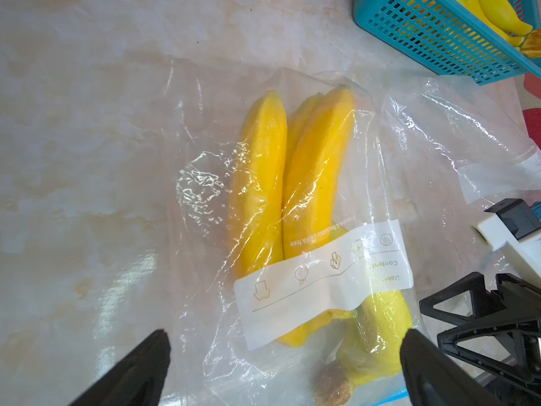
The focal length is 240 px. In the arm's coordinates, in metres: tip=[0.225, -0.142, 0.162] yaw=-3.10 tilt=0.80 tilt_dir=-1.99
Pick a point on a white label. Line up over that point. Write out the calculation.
White label: at (329, 278)
Going straight down, the gripper lands at: (220, 295)
Error right in the image ≈ 0.053 m
Error up in the image ≈ 0.019 m
Image right, in the arm's axes = (cos(yaw), sin(yaw)) = (cos(-3.10), sin(-3.10)) = (-0.999, -0.042)
Image up, in the arm's axes = (-sin(yaw), cos(yaw)) = (0.042, -0.999)
Move = error right × image right + error up × image up = 0.053 × (-0.999, -0.042) + 0.019 × (0.042, -0.999) = (-0.052, -0.021) m
New position = tip + move = (0.225, -0.142) + (-0.052, -0.021) = (0.173, -0.163) m
Length of the move = √((-0.052)² + (-0.021)²) = 0.056 m
Lined up before moving (within 0.02 m)? 0.056 ≥ 0.02, so no
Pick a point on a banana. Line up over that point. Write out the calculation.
Banana: at (259, 162)
Going straight down, the gripper lands at: (220, 295)
Error right in the image ≈ 0.004 m
Error up in the image ≈ 0.091 m
Image right, in the arm's axes = (cos(yaw), sin(yaw)) = (cos(-3.10), sin(-3.10)) = (-0.999, -0.042)
Image up, in the arm's axes = (-sin(yaw), cos(yaw)) = (0.042, -0.999)
Move = error right × image right + error up × image up = 0.004 × (-0.999, -0.042) + 0.091 × (0.042, -0.999) = (0.000, -0.091) m
New position = tip + move = (0.225, -0.142) + (0.000, -0.091) = (0.225, -0.233) m
Length of the move = √(0.000² + (-0.091)²) = 0.091 m
Lined up before moving (within 0.02 m)? 0.091 ≥ 0.02, so no
